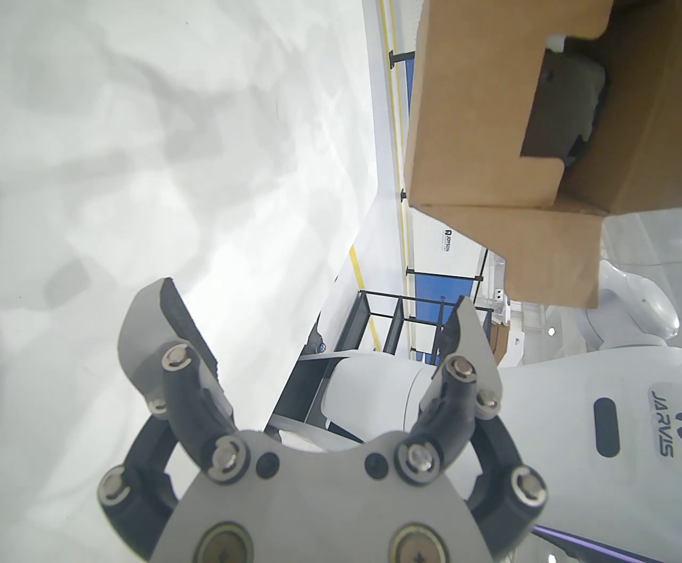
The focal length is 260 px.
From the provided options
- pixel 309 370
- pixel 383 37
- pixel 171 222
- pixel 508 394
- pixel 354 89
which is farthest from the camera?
pixel 383 37

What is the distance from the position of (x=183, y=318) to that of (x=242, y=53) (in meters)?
0.26

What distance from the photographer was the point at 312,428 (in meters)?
0.58

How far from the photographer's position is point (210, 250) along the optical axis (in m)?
0.23

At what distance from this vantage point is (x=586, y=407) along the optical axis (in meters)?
0.29

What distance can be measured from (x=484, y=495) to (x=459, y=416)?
22mm

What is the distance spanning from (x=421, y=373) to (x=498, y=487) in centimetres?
45.9

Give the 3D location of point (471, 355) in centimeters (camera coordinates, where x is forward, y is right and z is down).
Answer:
(9.1, 5.3, 2.5)

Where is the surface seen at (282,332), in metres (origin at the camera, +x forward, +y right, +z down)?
(0.358, -0.060, 0.065)

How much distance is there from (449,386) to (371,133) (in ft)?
2.02

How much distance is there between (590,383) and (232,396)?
45.0cm

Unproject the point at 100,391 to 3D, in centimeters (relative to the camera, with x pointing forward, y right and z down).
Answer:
(15.8, -14.8, 6.9)

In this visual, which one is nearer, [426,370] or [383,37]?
[426,370]

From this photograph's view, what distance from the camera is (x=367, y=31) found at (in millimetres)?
1871

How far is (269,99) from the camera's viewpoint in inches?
10.29

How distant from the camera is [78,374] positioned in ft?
0.48

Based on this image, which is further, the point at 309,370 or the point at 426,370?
the point at 309,370

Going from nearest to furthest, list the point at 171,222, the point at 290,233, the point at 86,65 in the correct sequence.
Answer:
the point at 86,65
the point at 171,222
the point at 290,233

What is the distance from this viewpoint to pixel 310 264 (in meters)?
0.41

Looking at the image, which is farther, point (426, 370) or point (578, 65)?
point (426, 370)

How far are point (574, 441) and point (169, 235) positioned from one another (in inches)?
19.02

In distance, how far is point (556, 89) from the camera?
0.328ft

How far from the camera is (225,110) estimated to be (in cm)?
21.6
